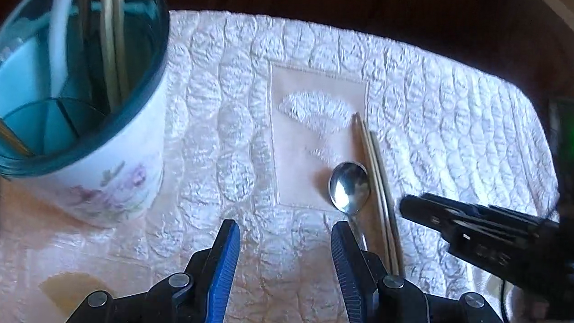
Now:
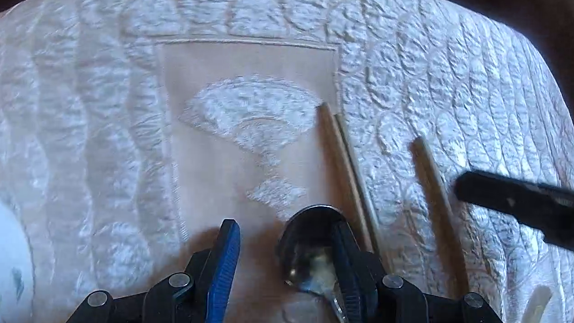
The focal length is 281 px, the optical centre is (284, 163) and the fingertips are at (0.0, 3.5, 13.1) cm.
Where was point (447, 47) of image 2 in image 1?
[439, 90]
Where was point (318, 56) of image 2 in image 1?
[356, 86]
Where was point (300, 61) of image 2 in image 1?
[345, 88]
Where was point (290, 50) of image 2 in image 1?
[341, 80]
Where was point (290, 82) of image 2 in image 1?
[339, 99]
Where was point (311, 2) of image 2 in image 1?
[355, 54]
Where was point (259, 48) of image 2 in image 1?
[324, 77]
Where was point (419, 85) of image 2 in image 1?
[416, 112]
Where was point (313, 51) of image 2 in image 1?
[353, 83]
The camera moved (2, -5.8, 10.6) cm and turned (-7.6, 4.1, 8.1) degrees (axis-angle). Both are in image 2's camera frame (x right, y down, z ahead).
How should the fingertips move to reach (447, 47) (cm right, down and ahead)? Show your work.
Same point in image 1: (439, 90)
Lens distortion: large, but it mostly cancels out here
With the camera's turn undone = (439, 90) rotated by (7.6, -4.1, -8.1) degrees = (406, 32)
Shift in x = 406 - 447 = -41 px
Pixels from centre = 406 - 284 = 122 px
Depth = (focal length * move right - pixels from centre * move ahead) / shift = (281 * 2 - 122 * 10.6) / (-41) = (562 - 1293.2) / (-41) = -731.2 / (-41) = 17.8 cm
Right of the camera ~ 12.7 cm
Down from the camera ~ -9.1 cm
Offset = (right, down, depth) - fingertips = (12.7, -9.1, 17.8) - (0.0, 3.5, 13.1) = (12.7, -12.6, 4.7) cm
Is that point where the fingertips would close? no
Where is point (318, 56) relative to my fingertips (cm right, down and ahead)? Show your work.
Same point in image 1: (356, 86)
Lens distortion: too large to triangulate
Depth ~ 15.0 cm
Right of the camera ~ 1.9 cm
Down from the camera ~ -6.1 cm
Offset = (right, down, depth) - fingertips = (1.9, -6.1, 15.0) - (0.0, 3.5, 13.1) = (1.9, -9.6, 1.9) cm
Is that point where the fingertips would close? no
